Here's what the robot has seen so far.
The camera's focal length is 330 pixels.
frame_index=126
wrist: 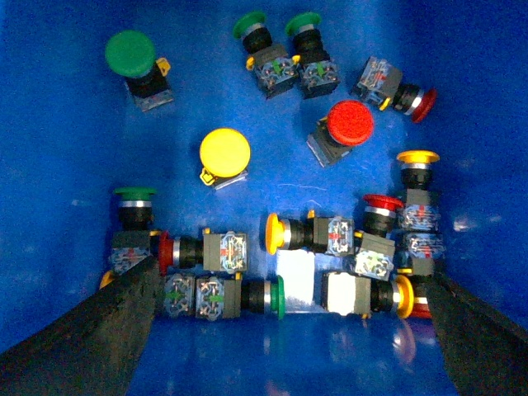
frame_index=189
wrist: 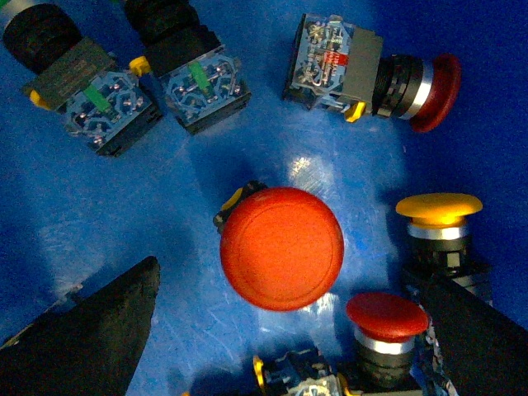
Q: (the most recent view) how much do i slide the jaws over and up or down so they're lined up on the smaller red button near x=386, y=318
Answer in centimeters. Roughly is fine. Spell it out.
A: Right five centimetres / down five centimetres.
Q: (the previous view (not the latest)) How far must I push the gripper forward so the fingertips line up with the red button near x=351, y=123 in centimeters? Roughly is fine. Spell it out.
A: Eighteen centimetres.
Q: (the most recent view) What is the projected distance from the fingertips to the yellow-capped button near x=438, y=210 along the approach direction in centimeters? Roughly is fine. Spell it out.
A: Five centimetres.
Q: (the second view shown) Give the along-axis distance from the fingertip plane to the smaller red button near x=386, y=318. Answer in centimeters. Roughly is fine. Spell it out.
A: Three centimetres.
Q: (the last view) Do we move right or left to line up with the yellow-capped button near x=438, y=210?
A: Right.
